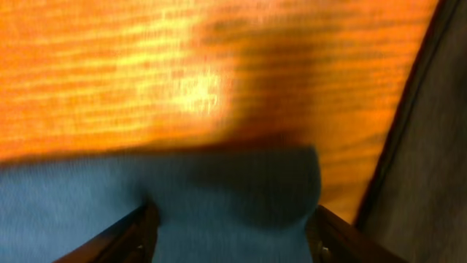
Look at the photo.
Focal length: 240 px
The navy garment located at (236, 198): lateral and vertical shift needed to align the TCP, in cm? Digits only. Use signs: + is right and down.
(0.2, -0.5)
